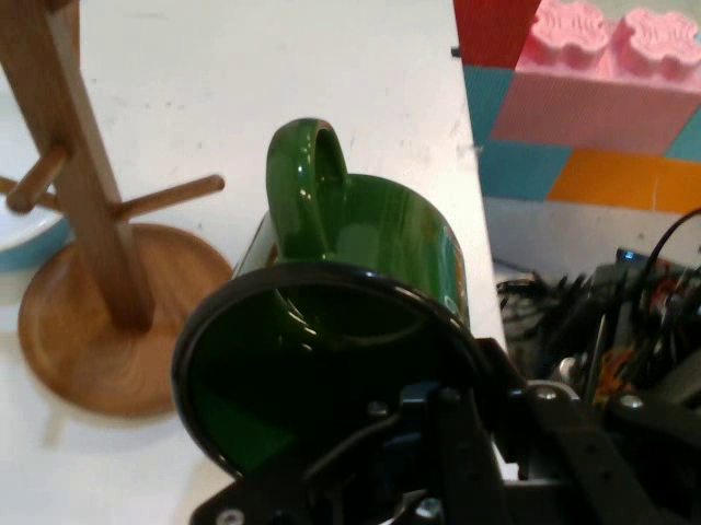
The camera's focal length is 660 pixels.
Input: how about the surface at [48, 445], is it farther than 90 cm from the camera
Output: no
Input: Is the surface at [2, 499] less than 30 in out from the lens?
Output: yes
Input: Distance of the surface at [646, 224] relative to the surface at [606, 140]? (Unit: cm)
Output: About 21.2 cm, straight-line.
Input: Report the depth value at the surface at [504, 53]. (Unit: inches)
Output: 38.3 in from the camera.
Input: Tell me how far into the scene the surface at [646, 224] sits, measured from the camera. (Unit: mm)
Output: I'd say 1237 mm.
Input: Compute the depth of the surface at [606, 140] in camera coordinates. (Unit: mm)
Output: Looks like 1124 mm.
